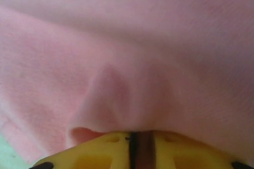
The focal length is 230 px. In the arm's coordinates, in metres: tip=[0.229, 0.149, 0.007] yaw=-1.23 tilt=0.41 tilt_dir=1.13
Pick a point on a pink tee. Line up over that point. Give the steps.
Pink tee: at (130, 16)
Going straight down, the gripper lands at: (143, 138)
Offset right in the image ~ -0.003 m
Offset up in the image ~ 0.050 m
Image right, in the arm's axes = (cos(yaw), sin(yaw)) = (cos(-1.23), sin(-1.23)) = (0.334, -0.942)
Image up, in the arm's axes = (-sin(yaw), cos(yaw)) = (0.942, 0.334)
Move = offset right * image right + offset up * image up = -0.003 * (0.334, -0.942) + 0.050 * (0.942, 0.334) = (0.046, 0.020) m
Goal = tip + move = (0.229, 0.149) + (0.046, 0.020) = (0.275, 0.169) m
Distance to move = sqrt(0.046**2 + 0.020**2) = 0.050 m
Lined up before the move (within 0.02 m)? 0.050 >= 0.02, so no
